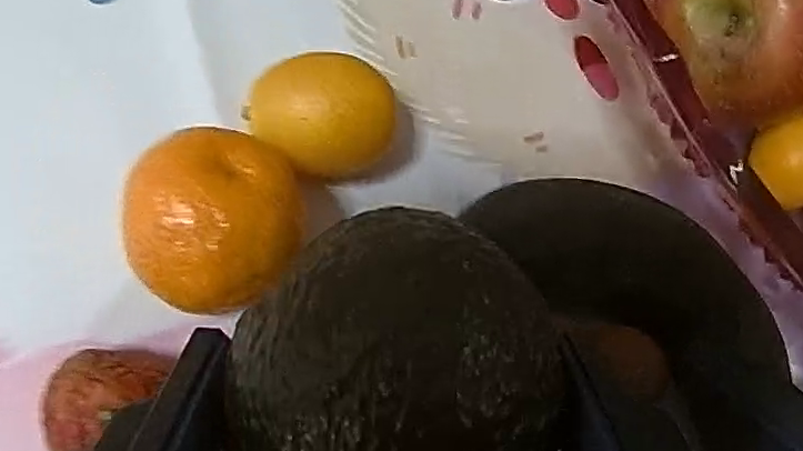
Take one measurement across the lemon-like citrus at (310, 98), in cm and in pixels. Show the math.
Actual size ≈ 3.5 cm
Opposite edges: (269, 67), (387, 157)
Size in the image = √((387 - 269)² + (157 - 67)²) = 148 px
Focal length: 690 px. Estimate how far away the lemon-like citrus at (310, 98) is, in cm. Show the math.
Depth = focal length × actual size / size in the image = 690 × 3.5 / 148 = 16.3 cm
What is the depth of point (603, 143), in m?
0.21
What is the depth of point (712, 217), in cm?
21.6
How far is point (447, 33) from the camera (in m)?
0.21
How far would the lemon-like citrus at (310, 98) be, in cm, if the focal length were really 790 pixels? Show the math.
Depth = focal length × actual size / size in the image = 790 × 3.5 / 148 = 18.7 cm
